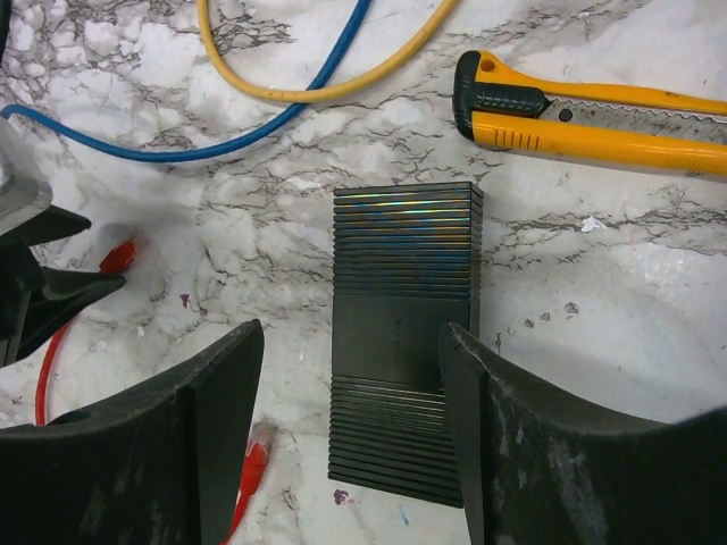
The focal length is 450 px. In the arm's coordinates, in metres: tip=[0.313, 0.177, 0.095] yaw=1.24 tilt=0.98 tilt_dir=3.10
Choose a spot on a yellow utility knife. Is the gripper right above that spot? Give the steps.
Yellow utility knife: at (506, 108)
Going straight down, the gripper lands at: (403, 325)
Error right in the image ≈ 0.046 m
Error up in the image ≈ 0.092 m
Image right, in the arm's axes = (cos(yaw), sin(yaw)) = (cos(1.24), sin(1.24)) = (0.325, 0.946)
Image up, in the arm's axes = (-sin(yaw), cos(yaw)) = (-0.946, 0.325)
Move = error right × image right + error up × image up = 0.046 × (0.325, 0.946) + 0.092 × (-0.946, 0.325) = (-0.072, 0.073) m
Target = tip + move = (0.313, 0.177) + (-0.072, 0.073) = (0.241, 0.250) m
Distance to move = √((-0.072)² + 0.073²) = 0.103 m
Lined up (within 0.02 m)? 0.103 ≥ 0.02, so no
